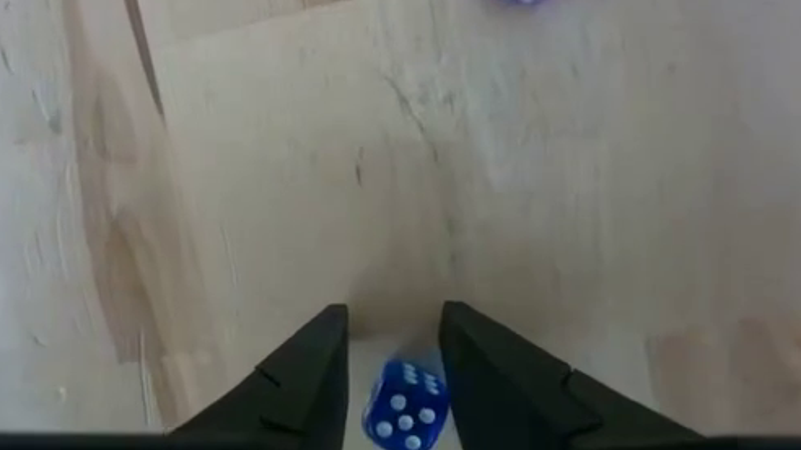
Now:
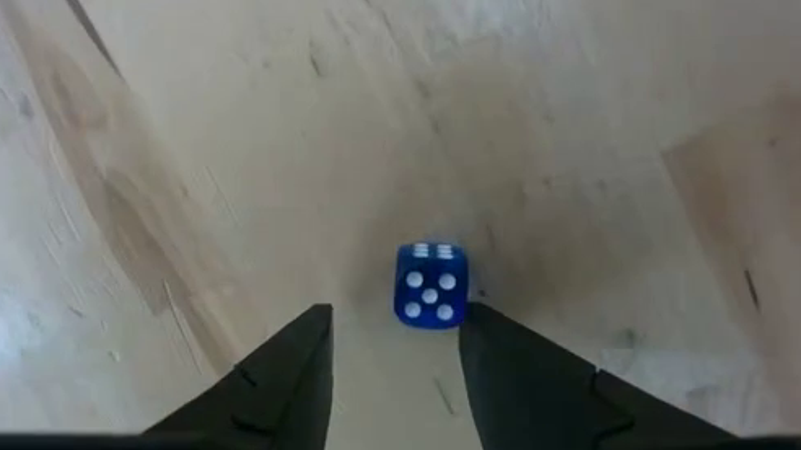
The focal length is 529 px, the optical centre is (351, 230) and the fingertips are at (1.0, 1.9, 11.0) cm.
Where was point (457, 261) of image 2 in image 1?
[441, 397]
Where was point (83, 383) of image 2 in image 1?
[15, 413]
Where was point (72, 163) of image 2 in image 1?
[84, 190]
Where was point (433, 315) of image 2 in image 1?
[402, 443]
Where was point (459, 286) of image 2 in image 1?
[437, 421]
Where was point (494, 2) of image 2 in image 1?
[534, 168]
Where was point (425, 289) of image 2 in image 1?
[404, 414]
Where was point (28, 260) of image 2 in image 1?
[0, 271]
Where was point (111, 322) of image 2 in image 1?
[69, 358]
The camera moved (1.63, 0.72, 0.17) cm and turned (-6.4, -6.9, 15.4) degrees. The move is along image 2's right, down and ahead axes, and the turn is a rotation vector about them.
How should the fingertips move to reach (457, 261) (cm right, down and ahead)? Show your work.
Same point in image 1: (441, 397)
Lens distortion: small
Without the rotation = (441, 397) rotated by (6.4, 6.9, -15.4) degrees = (538, 301)
Shift in x = 538 - 457 = 81 px
Pixels from centre = 538 - 351 = 187 px
Depth = (focal length * move right - pixels from centre * move ahead) / shift = (529 * 1.63 - 187 * 0.17) / 81 = (862.27 - 31.79) / 81 = 830.48 / 81 = 10.3 cm
Right of the camera = (x - centre x) * depth / focal length = (457 - 351) * 10.3 / 529 = 2.1 cm
Down from the camera = (y - centre y) * depth / focal length = (261 - 230) * 10.3 / 529 = 0.6 cm
From the fingertips = (right, down, depth) - fingertips = (2.1, 0.6, 10.3) - (1.0, 1.9, 11.0) = (1.1, -1.3, -0.7) cm
Between the fingers? maybe
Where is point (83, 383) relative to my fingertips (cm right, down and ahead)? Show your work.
Same point in image 1: (15, 413)
Lens distortion: small
Without the rotation = (15, 413) rotated by (6.4, 6.9, -15.4) degrees = (154, 407)
Shift in x = 154 - 83 = 71 px
Pixels from centre = 154 - 351 = -197 px
Depth = (focal length * move right - pixels from centre * move ahead) / shift = (529 * 1.63 - (-197) * 0.17) / 71 = (862.27 - (-33.49)) / 71 = 895.76 / 71 = 12.6 cm
Right of the camera = (x - centre x) * depth / focal length = (83 - 351) * 12.6 / 529 = -6.4 cm
Down from the camera = (y - centre y) * depth / focal length = (383 - 230) * 12.6 / 529 = 3.6 cm
From the fingertips = (right, down, depth) - fingertips = (-6.4, 3.6, 12.6) - (1.0, 1.9, 11.0) = (-7.4, 1.7, 1.6) cm
Between the fingers? no
